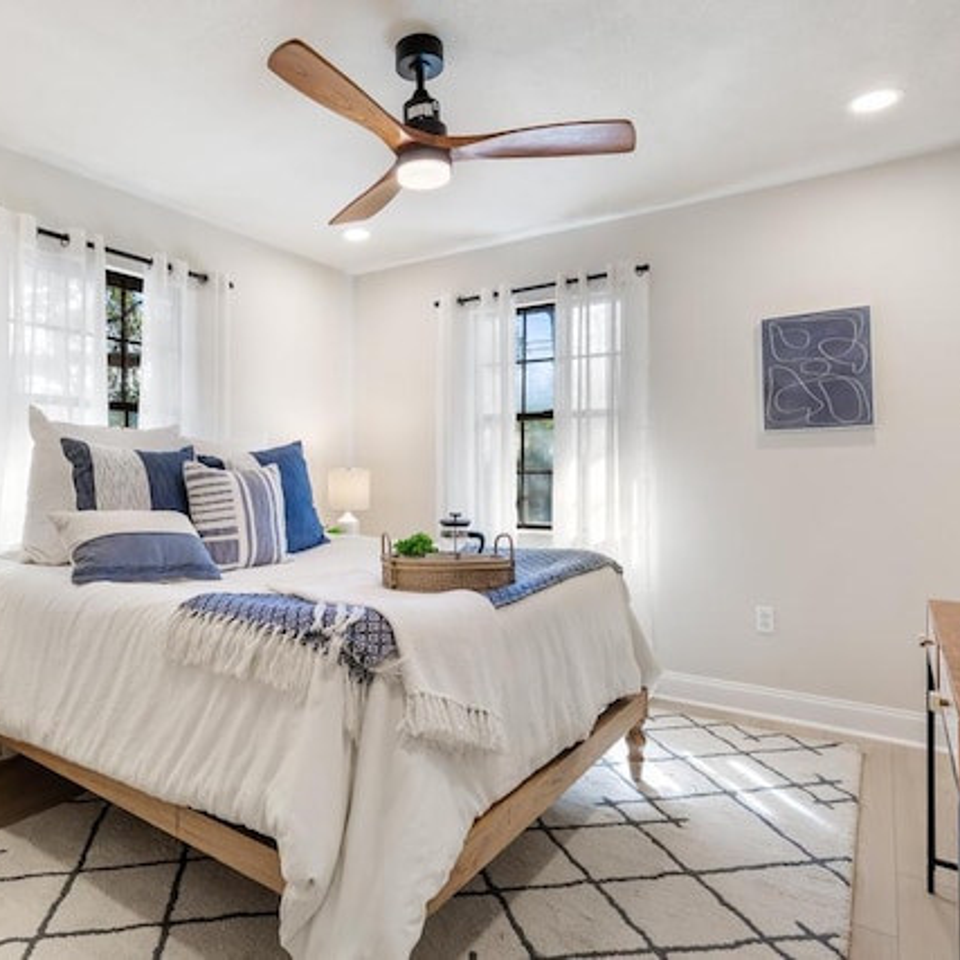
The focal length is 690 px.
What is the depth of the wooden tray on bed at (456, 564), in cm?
193.8
